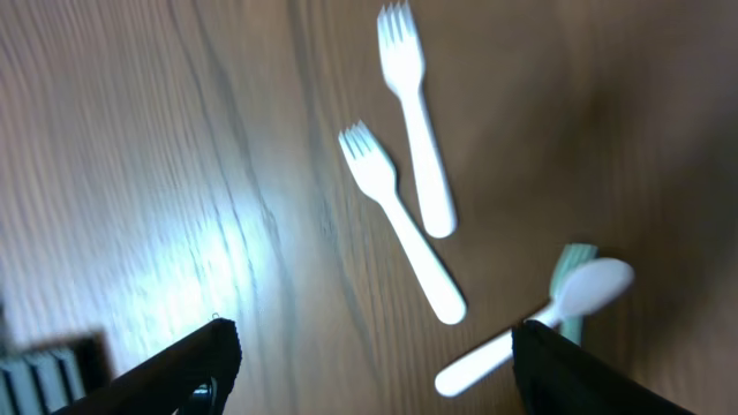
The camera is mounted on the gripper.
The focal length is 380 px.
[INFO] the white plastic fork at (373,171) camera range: 27.1cm
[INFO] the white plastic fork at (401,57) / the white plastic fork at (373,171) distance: 8.3cm
